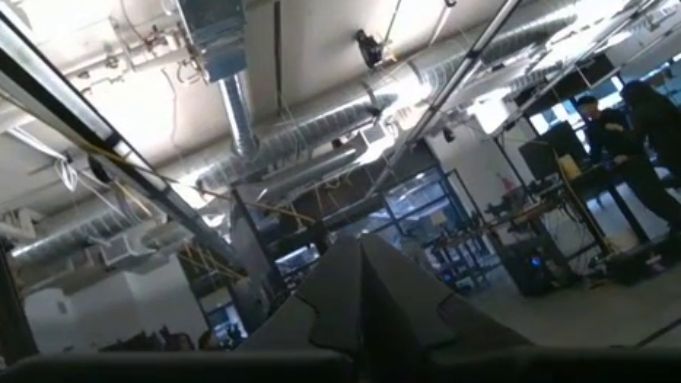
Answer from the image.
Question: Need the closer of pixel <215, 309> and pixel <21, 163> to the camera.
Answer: Pixel <21, 163>

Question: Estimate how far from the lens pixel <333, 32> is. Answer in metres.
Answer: 3.60 metres

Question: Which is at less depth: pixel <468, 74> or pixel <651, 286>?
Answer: Pixel <651, 286>

